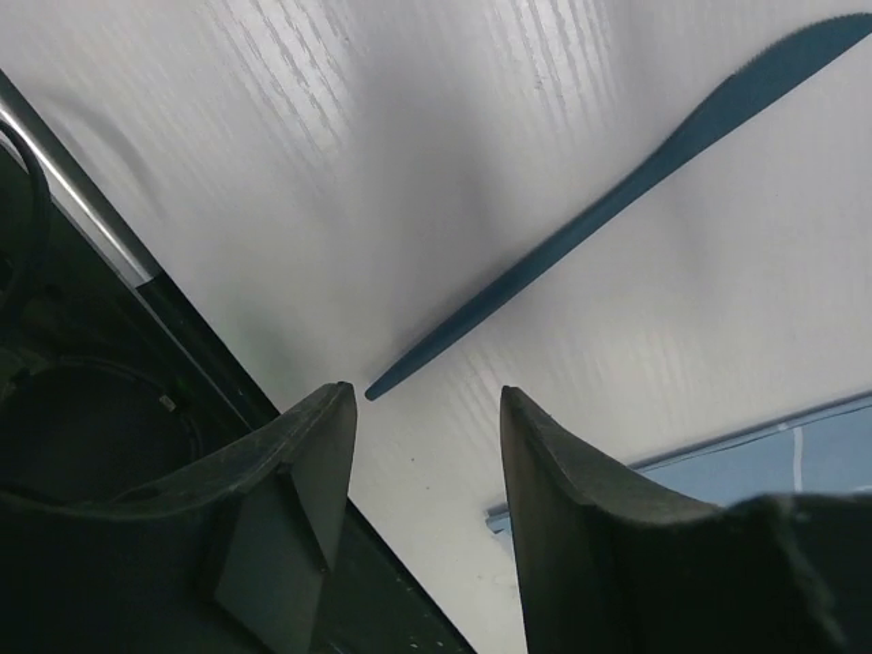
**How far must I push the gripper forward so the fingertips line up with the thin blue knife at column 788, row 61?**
Ignoring sideways offset, the thin blue knife at column 788, row 61 is ahead of the fingertips along the tool axis by 6.7 centimeters.

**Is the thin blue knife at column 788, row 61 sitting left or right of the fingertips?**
Relative to the gripper, the thin blue knife at column 788, row 61 is on the right.

